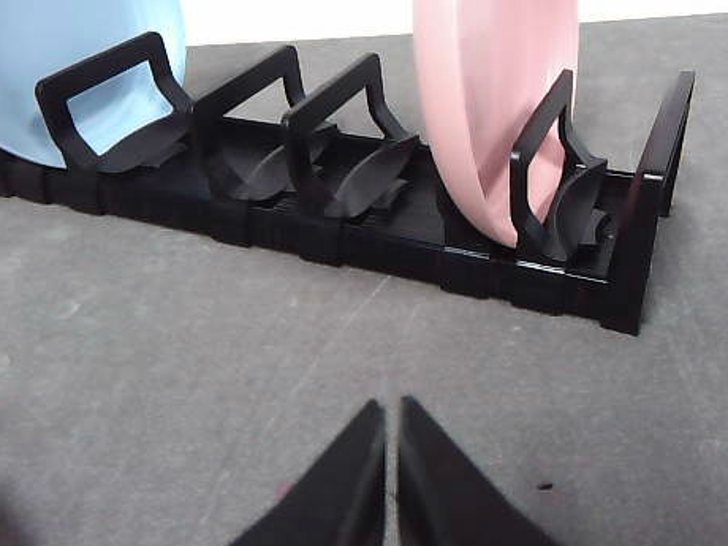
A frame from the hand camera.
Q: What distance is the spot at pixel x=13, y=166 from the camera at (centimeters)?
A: The spot at pixel x=13, y=166 is at a depth of 45.0 centimeters.
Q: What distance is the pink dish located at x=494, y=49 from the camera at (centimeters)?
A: The pink dish located at x=494, y=49 is at a depth of 36.0 centimeters.
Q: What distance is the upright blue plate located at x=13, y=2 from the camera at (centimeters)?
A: The upright blue plate located at x=13, y=2 is at a depth of 43.3 centimeters.
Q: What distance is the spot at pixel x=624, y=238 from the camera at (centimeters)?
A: The spot at pixel x=624, y=238 is at a depth of 29.3 centimeters.
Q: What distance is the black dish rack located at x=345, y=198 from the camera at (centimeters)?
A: The black dish rack located at x=345, y=198 is at a depth of 38.6 centimeters.
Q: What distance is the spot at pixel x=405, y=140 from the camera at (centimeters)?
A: The spot at pixel x=405, y=140 is at a depth of 43.0 centimeters.
